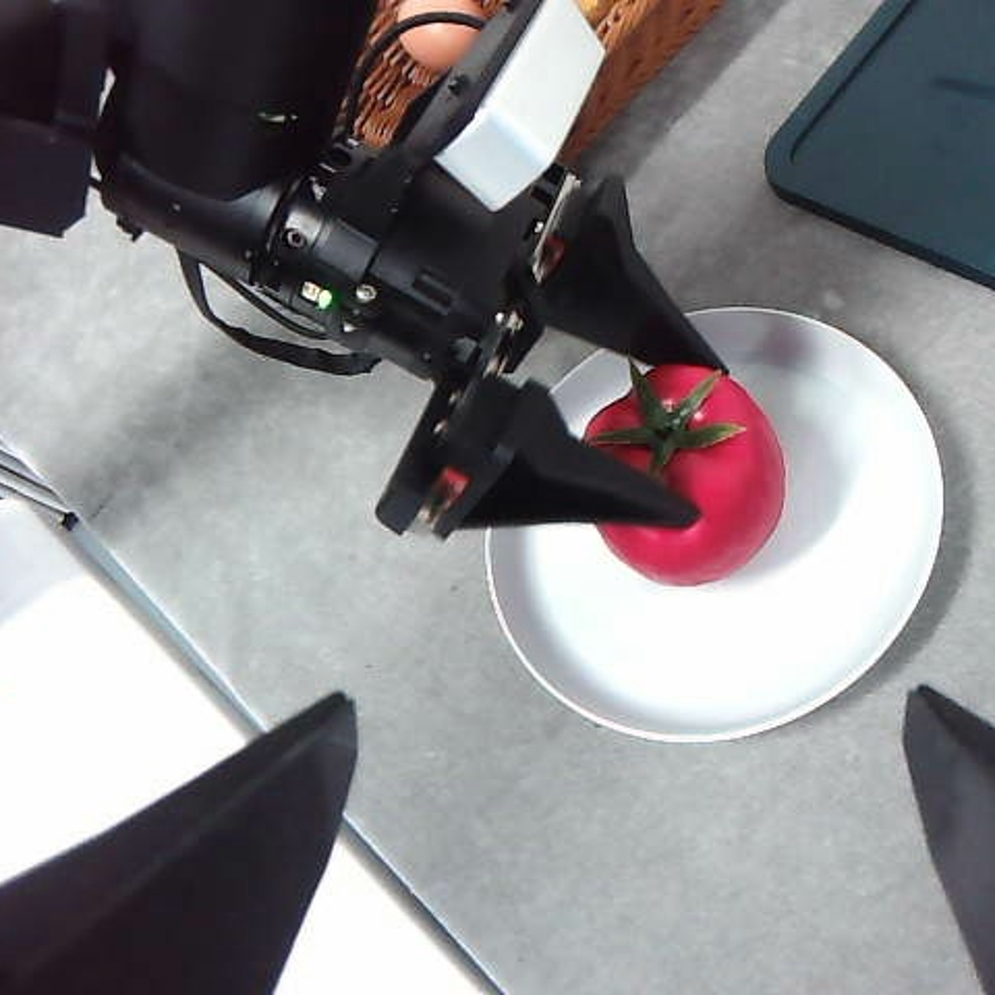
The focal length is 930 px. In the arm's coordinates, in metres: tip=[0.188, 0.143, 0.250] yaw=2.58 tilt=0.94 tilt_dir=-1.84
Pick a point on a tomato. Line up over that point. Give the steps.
Tomato: at (718, 488)
Going straight down, the gripper lands at: (875, 905)
Gap right in the image ≈ -0.030 m
Gap up in the image ≈ 0.128 m
Image right, in the arm's axes = (cos(yaw), sin(yaw)) = (cos(2.58), sin(2.58)) = (-0.846, 0.533)
Image up, in the arm's axes = (-sin(yaw), cos(yaw)) = (-0.533, -0.846)
Move = gap right * image right + gap up * image up = -0.030 * (-0.846, 0.533) + 0.128 * (-0.533, -0.846) = (-0.043, -0.124) m
Target = tip + move = (0.188, 0.143) + (-0.043, -0.124) = (0.145, 0.019) m
Length of the move = sqrt((-0.043)^2 + (-0.124)^2) = 0.131 m
Lined up before moving (within 0.02 m)? 0.131 >= 0.02, so no
